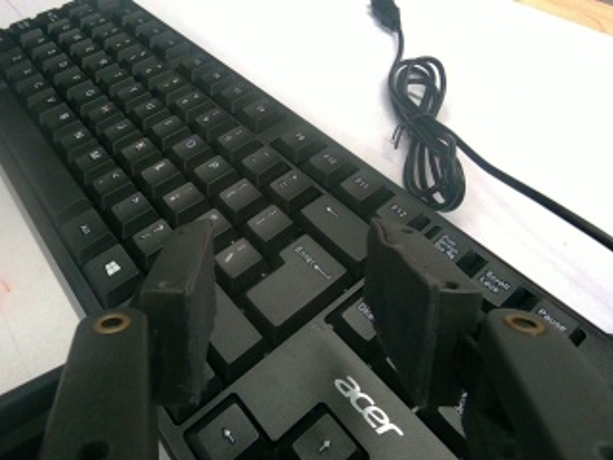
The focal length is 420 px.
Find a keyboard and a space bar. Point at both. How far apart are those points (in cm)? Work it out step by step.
Keyboard: at (142, 142), depth ≈ 19.3 cm
Space bar: at (62, 196), depth ≈ 17.9 cm
Offset in the image plane ≈ 4.0 cm
Depth offset = 19.3 - 17.9 = 1.4 cm
Straight-line distance = sqrt(offset in the image plane^2 + depth offset^2) = sqrt(4.0^2 + 1.4^2) = 4.2 cm
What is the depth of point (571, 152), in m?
0.21
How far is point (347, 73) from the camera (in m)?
0.26
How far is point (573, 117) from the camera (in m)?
0.23
